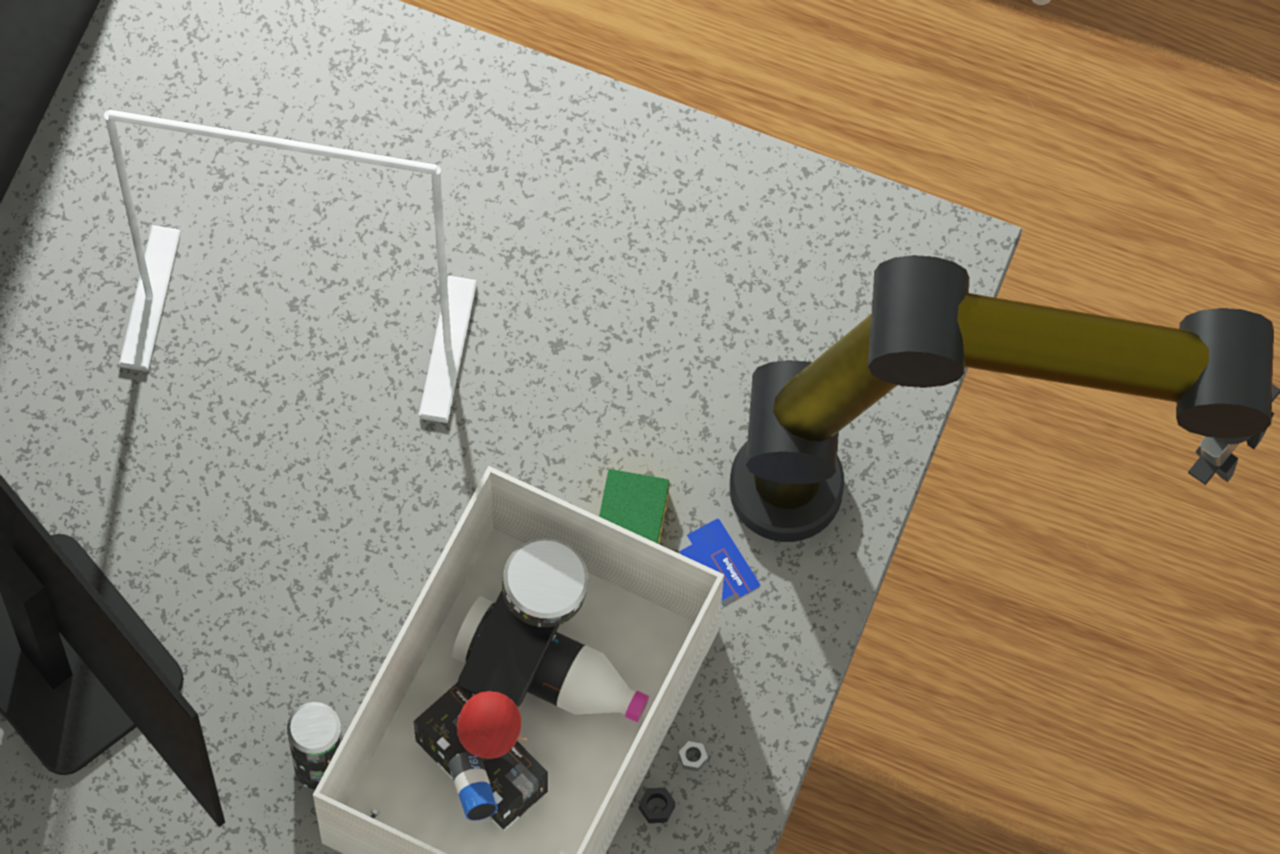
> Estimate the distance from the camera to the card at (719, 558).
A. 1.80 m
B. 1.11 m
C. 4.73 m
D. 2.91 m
C
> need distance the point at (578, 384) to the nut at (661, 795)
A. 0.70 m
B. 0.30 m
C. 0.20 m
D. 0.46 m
D
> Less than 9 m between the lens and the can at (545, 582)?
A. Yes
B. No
A
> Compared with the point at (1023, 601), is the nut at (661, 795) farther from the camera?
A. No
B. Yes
A
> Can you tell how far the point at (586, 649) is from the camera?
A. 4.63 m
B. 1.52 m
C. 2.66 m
A
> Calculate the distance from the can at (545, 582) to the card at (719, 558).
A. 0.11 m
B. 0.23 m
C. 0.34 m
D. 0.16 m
B
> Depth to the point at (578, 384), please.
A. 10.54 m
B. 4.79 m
B
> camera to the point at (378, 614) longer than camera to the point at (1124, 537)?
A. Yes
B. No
B
